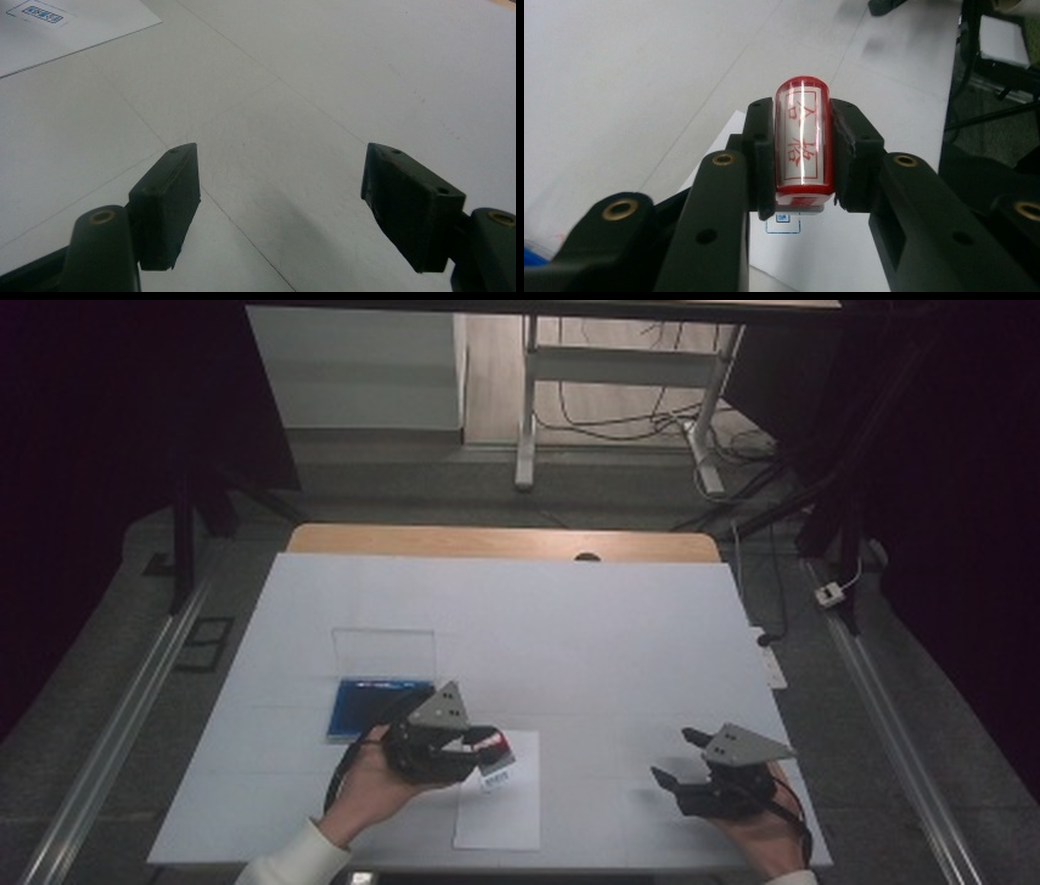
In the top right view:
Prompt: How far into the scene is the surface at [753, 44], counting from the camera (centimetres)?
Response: Looks like 26.2 cm.

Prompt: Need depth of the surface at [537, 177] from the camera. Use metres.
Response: 0.183 m, roughly.

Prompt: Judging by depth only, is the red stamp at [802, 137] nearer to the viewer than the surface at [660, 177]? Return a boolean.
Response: True

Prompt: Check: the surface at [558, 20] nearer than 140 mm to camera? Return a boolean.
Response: False

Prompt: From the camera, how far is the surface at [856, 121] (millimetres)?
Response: It's roughly 93 mm from the lens.

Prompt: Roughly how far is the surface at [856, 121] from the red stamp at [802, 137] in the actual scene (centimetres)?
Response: The distance is about 2.1 cm.

